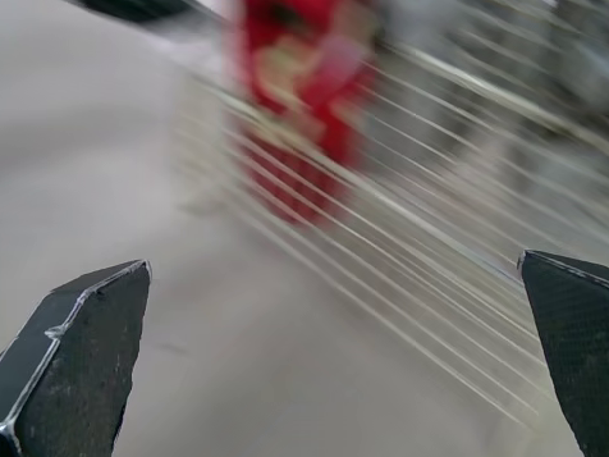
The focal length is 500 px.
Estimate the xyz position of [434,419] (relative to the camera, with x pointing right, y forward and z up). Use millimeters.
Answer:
(65, 254, -96)

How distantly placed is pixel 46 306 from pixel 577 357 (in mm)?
84

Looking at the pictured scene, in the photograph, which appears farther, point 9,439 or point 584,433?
point 584,433

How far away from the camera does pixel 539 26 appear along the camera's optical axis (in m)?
0.25

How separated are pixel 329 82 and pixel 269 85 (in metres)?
0.03

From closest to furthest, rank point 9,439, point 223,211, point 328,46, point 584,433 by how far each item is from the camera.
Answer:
1. point 9,439
2. point 584,433
3. point 328,46
4. point 223,211

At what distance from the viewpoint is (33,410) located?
0.197 feet

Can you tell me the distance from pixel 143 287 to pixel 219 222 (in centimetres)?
22.8

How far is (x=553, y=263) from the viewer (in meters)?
0.09

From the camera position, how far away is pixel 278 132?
0.26m

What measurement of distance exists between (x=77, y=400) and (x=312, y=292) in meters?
0.23

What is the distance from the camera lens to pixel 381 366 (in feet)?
0.89

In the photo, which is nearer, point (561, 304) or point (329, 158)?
point (561, 304)

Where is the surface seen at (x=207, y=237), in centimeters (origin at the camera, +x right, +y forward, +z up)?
(-6.1, 31.4, -0.6)

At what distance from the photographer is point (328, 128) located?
24.6 centimetres

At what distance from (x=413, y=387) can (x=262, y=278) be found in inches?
4.10

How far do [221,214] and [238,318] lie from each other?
0.268 ft

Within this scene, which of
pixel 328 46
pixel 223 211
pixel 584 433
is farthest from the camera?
pixel 223 211

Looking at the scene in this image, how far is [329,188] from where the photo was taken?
27.8 centimetres

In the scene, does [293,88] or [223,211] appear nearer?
[293,88]

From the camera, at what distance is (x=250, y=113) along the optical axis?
0.26 metres

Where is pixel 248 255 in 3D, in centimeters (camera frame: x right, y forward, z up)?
(-3.5, 31.0, -1.6)

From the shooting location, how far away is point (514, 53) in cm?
26.4
